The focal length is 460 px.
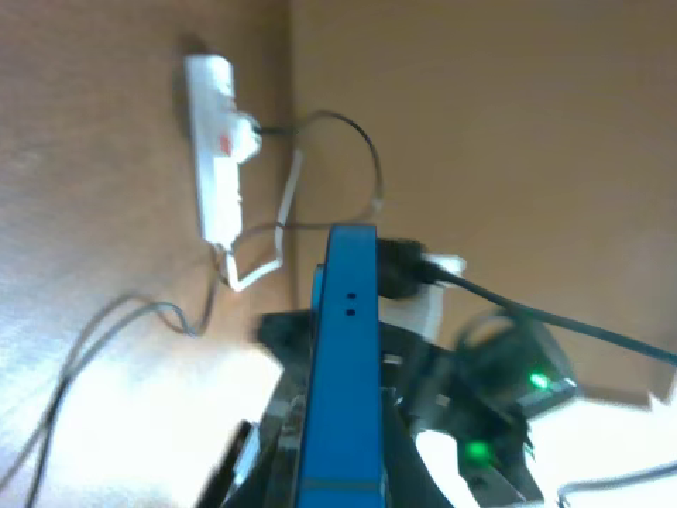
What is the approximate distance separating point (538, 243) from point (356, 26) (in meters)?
0.52

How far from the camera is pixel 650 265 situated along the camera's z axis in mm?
813

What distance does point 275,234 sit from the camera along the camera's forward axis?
82.7cm

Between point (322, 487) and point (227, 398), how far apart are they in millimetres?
645

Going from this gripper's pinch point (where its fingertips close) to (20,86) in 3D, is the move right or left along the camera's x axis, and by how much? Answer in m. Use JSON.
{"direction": "left", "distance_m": 0.199}

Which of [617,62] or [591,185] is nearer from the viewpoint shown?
[617,62]

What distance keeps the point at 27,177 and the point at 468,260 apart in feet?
2.47

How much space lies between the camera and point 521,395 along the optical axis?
317mm

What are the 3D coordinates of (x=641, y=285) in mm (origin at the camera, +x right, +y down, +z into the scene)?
(565, 59, 830)

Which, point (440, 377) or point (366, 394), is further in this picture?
point (440, 377)

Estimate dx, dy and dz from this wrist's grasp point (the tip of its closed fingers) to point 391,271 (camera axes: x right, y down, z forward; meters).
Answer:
(0.035, -0.022, 0.221)

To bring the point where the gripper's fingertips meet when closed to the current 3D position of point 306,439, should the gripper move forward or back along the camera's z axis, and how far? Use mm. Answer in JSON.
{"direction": "back", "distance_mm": 22}

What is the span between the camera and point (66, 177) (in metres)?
0.33

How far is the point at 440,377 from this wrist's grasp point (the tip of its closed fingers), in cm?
20.6

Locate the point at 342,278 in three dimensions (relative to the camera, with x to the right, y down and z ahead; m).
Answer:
(0.001, 0.006, 0.104)

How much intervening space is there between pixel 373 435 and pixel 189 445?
554mm

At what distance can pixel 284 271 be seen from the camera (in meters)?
0.90

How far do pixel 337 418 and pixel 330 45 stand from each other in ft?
2.86

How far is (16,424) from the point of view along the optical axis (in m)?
0.30

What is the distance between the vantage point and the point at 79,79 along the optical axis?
33.6cm

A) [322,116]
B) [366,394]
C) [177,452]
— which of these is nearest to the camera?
[366,394]

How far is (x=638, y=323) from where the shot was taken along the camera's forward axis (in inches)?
33.81

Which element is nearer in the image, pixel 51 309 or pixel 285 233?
pixel 51 309

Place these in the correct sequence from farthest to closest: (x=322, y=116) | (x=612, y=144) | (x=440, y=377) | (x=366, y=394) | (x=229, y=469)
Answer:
1. (x=322, y=116)
2. (x=612, y=144)
3. (x=229, y=469)
4. (x=440, y=377)
5. (x=366, y=394)

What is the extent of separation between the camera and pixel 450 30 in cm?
78.7

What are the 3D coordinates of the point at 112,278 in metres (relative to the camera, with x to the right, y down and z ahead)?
(-0.189, 0.021, 0.387)

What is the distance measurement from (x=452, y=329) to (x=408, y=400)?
70.5 centimetres
